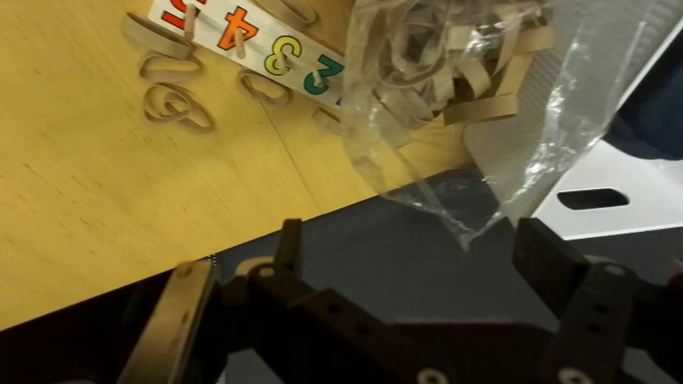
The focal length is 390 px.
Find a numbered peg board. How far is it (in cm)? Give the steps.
Location: (236, 15)
Edge pixels: (258, 72), (282, 22)
Span in the image = √((282 - 258)² + (72 - 22)²) = 55 px
True span ≈ 5.1 cm
Distance from the camera = focal length × true span / span in the image = 390 × 5.1 / 55 = 36.2 cm
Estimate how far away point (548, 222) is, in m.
0.454
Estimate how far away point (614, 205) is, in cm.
50.1
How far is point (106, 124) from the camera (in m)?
0.381
